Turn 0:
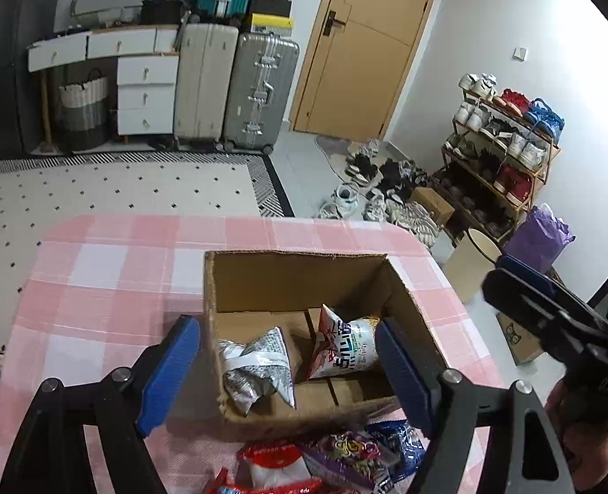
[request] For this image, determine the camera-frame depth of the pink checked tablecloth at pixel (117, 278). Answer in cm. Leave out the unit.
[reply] 29.8
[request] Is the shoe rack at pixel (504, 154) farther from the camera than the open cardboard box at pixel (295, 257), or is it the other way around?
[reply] shoe rack
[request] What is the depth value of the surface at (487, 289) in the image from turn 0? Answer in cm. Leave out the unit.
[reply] 12.3
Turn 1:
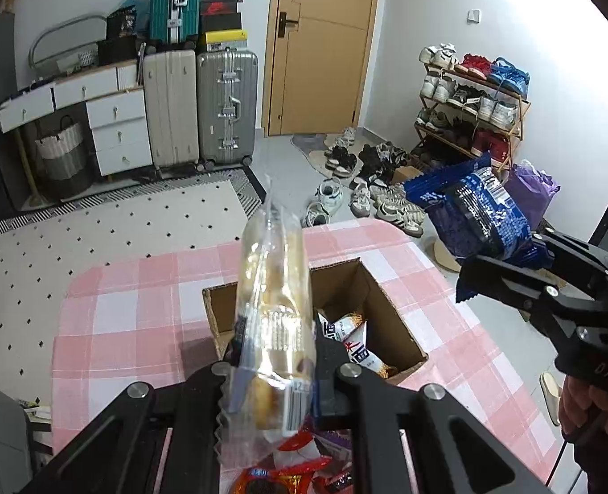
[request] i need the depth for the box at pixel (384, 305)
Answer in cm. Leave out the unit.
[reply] 32.7
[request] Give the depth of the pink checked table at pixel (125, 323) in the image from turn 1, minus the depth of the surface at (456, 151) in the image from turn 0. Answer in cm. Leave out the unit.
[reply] -117.3
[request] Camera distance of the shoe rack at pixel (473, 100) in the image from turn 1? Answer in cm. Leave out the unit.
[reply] 120.5
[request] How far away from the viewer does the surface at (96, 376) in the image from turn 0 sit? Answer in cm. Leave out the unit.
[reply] 20.5
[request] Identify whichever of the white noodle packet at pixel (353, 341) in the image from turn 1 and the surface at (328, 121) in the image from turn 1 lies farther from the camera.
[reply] surface at (328, 121) in the image from turn 1
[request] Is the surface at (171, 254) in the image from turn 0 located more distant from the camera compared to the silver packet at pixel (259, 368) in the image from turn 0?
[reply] yes
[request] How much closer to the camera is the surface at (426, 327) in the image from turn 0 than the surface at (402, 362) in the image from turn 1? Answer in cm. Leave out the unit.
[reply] 5.4
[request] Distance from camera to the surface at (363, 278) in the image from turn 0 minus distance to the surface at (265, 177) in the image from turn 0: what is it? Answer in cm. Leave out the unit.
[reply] -115.7
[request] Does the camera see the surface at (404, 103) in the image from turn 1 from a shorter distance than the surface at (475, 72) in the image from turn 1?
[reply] no
